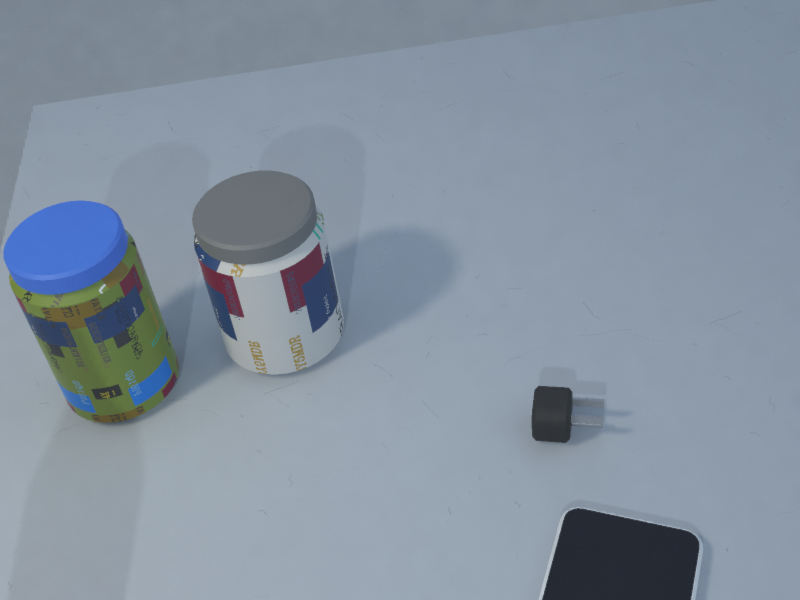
From the charger at (559, 414), how far is the jar at (92, 310)?

I'd say 274 millimetres.

From this vantage point, how far off is the charger at (559, 414)?

About 626 millimetres from the camera.

quick q: the spot at (505, 144) farther from cam than the spot at (119, 384)?

yes

How far apart are the spot at (239, 204) and the spot at (505, 144) in real space, point to point?

Best guess: 279 millimetres.

What's the as-the-crow-flies distance from the spot at (338, 267) to the spot at (119, 384)?

Roughly 186 millimetres in a straight line.

Depth check: which is nearer the camera, the jar at (92, 310) or the spot at (117, 165)?

Pretty sure it's the jar at (92, 310).

What's the 3D distance the spot at (117, 165) to the spot at (114, 13)?

That's roughly 2271 millimetres.

Which object, the spot at (338, 267) or the spot at (32, 245), has more distance to the camera?

The spot at (338, 267) is more distant.

